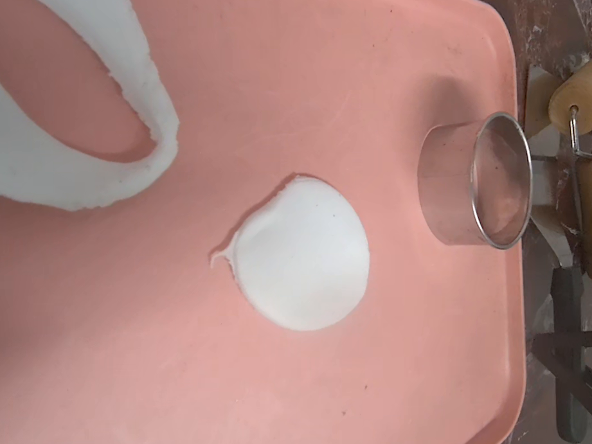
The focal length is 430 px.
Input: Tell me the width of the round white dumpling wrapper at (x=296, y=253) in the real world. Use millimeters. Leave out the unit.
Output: 62
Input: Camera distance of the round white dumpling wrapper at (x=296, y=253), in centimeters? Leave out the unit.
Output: 18.2
